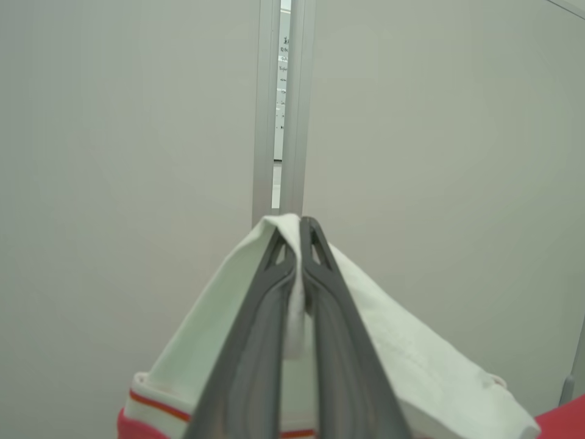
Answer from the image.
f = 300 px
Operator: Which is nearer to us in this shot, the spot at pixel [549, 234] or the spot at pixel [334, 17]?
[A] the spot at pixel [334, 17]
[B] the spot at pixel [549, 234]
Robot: A
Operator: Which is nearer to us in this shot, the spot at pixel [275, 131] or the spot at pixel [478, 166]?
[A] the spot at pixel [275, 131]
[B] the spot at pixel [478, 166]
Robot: A
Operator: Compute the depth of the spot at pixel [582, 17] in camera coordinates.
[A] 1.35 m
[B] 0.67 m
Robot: B
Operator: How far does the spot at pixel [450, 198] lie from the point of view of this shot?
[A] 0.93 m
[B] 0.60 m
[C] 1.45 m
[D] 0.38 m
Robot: B
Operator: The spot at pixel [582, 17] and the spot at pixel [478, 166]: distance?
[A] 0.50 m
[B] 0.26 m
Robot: A
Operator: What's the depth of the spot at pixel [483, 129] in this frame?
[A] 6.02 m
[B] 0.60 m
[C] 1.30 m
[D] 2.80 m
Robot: B
